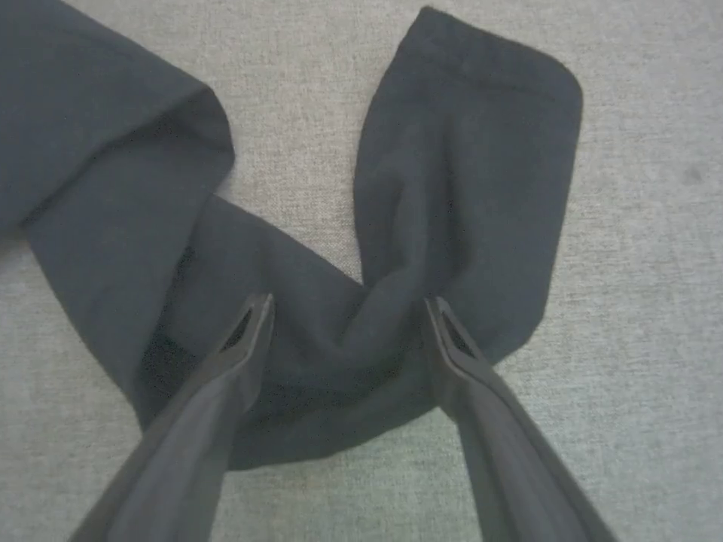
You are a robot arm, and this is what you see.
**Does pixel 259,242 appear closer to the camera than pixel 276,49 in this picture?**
yes

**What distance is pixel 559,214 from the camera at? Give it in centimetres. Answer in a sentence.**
The distance from the camera to pixel 559,214 is 13.4 cm.

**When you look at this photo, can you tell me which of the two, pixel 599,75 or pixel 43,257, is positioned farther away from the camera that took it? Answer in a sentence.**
Between pixel 43,257 and pixel 599,75, the one that lies farther from the camera is pixel 599,75.

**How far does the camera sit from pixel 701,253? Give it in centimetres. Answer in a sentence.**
In this image, the depth of pixel 701,253 is roughly 13.9 cm.

